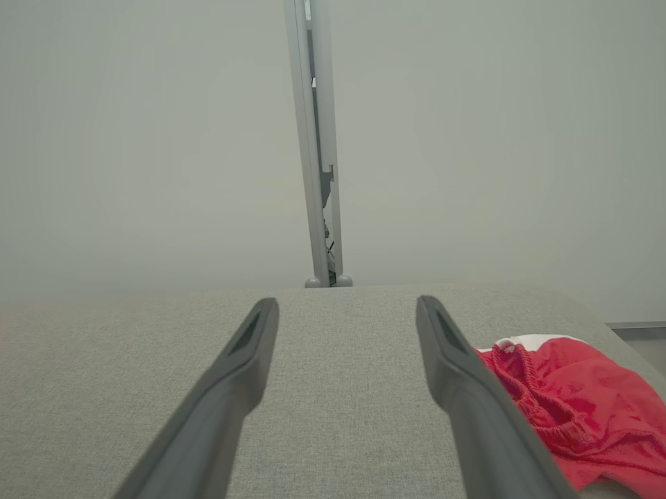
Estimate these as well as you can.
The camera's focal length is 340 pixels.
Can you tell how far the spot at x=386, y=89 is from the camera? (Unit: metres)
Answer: Maybe 0.667 metres.
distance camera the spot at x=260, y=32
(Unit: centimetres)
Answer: Close to 63.6 centimetres.
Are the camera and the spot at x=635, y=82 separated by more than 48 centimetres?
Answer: yes
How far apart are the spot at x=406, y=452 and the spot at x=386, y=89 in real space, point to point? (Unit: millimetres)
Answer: Roughly 619 millimetres in a straight line.
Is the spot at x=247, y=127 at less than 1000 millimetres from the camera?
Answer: yes
